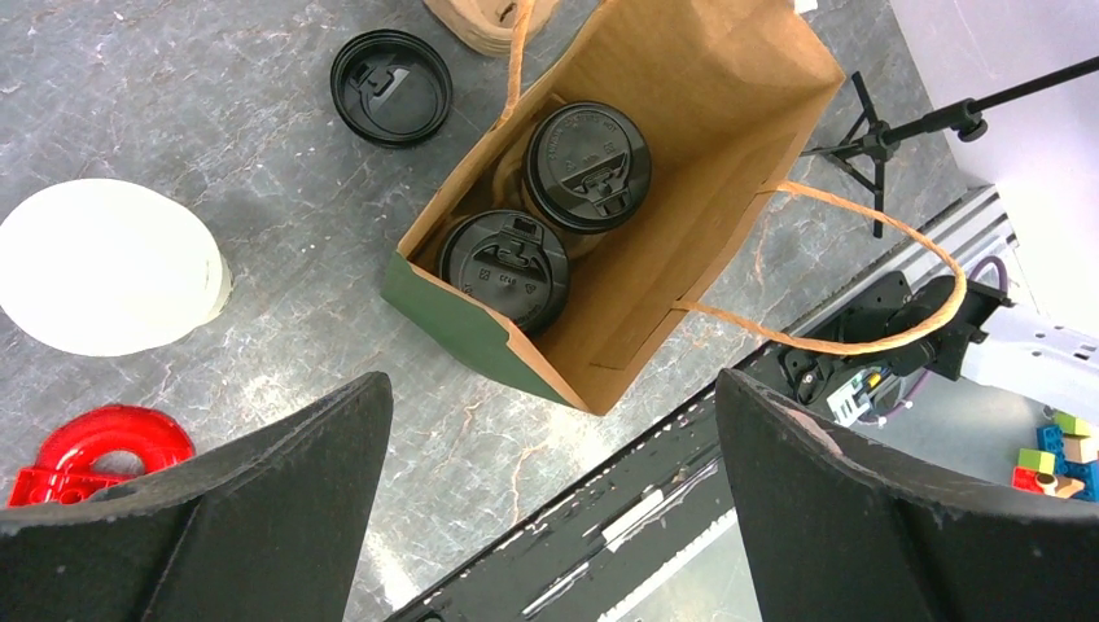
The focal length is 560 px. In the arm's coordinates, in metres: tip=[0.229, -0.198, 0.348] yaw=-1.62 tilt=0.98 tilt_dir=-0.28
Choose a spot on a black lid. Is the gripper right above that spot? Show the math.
Black lid: at (390, 77)
Spot straight below the gripper: (423, 359)
Error right in the image ≈ -0.030 m
Error up in the image ≈ 0.228 m
Image right, in the arm's axes = (cos(yaw), sin(yaw)) = (cos(-1.62), sin(-1.62)) = (-0.049, -0.999)
Image up, in the arm's axes = (-sin(yaw), cos(yaw)) = (0.999, -0.049)
Move = error right × image right + error up × image up = -0.030 × (-0.049, -0.999) + 0.228 × (0.999, -0.049) = (0.229, 0.019) m
Target = tip + move = (0.229, -0.198) + (0.229, 0.019) = (0.458, -0.179) m
Length of the move = √(0.229² + 0.019²) = 0.230 m
Lined up (within 0.02 m)? 0.230 ≥ 0.02, so no
